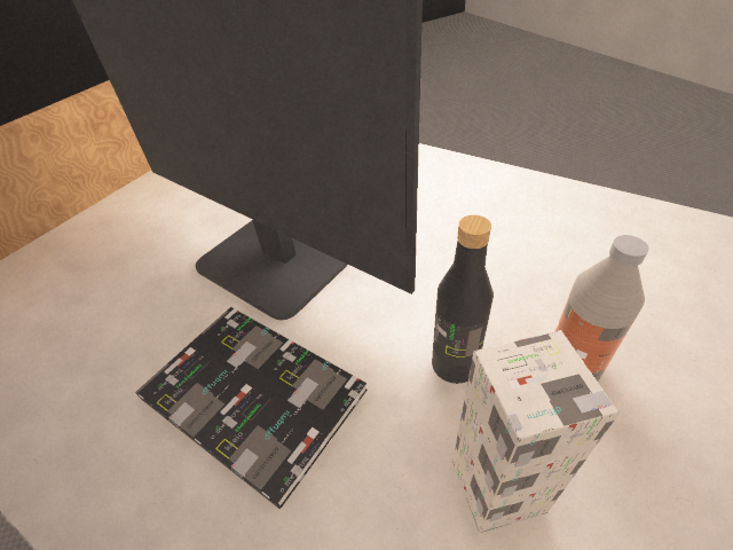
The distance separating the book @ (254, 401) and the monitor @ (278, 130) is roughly 32.3cm.
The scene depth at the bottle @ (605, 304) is 43.1cm.
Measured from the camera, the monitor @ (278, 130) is 49.9cm away.
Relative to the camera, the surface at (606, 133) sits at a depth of 231.1cm.
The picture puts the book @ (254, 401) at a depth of 53.2cm.
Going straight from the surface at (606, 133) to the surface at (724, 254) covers 192.0cm.
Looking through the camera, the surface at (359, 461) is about 49.0cm away.
